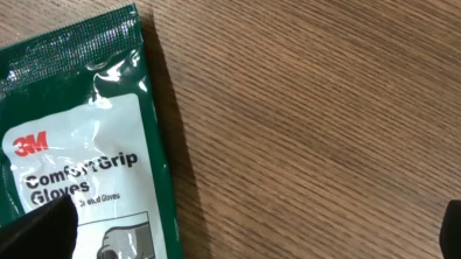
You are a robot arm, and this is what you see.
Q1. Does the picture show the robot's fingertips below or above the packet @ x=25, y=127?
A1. Below

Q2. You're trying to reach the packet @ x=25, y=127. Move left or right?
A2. Left

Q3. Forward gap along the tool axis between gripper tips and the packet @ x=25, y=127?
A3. 61 millimetres

